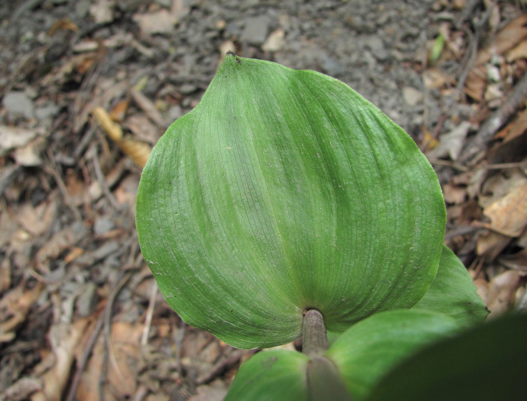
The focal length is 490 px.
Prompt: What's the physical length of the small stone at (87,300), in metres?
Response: 0.014 m

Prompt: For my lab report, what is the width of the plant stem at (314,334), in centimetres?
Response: 0.6 cm

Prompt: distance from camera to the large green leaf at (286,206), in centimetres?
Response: 12.0 cm

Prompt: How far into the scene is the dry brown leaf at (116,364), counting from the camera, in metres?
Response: 0.184 m

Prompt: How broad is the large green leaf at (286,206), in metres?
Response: 0.067 m

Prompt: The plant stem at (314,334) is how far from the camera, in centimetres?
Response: 11.6 cm

